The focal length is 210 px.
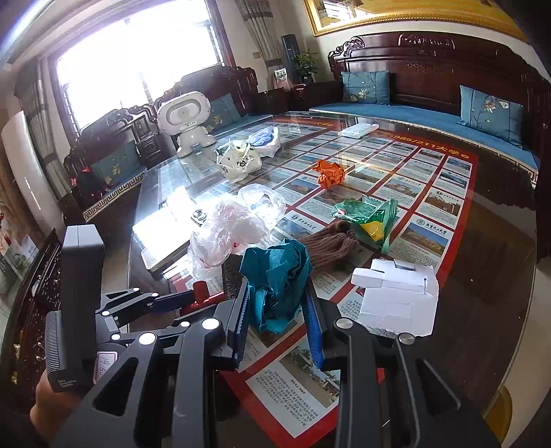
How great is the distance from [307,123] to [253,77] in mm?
1609

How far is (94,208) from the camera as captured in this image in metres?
1.207

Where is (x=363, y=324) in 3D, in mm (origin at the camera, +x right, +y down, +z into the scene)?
(82, 85, 168)

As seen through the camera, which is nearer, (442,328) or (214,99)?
(442,328)

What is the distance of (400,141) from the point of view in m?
0.492

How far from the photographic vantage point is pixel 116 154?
1.478 meters

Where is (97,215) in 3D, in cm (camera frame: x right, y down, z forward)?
(-140.0, -13.0, 124.2)

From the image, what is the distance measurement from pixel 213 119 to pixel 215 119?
2.4 centimetres

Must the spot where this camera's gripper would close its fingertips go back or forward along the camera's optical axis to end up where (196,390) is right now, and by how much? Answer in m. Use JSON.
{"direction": "back", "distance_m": 0.087}

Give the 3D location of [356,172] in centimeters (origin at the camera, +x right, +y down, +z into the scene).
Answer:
(16.7, -11.9, 39.3)

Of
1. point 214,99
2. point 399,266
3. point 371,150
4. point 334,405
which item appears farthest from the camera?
point 214,99

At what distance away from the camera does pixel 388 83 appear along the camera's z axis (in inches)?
48.16

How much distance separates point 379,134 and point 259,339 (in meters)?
0.650

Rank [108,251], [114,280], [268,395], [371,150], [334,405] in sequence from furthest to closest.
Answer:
[108,251]
[114,280]
[371,150]
[268,395]
[334,405]

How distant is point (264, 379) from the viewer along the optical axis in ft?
0.517

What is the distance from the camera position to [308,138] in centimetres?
64.4

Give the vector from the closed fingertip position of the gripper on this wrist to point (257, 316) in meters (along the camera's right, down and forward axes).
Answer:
(-0.010, 0.007, -0.026)

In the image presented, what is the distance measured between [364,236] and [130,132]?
2235 mm

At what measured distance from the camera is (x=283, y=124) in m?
0.920

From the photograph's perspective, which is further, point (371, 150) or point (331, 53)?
point (331, 53)

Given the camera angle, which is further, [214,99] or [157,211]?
[214,99]

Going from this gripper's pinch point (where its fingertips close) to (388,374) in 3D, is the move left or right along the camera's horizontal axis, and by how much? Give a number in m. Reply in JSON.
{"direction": "right", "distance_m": 0.041}

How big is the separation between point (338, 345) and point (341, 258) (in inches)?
6.65

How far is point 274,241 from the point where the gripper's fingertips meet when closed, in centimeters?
16.9

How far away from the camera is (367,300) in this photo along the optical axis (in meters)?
0.176

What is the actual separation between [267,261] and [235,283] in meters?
0.077

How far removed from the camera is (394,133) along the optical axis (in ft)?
1.803
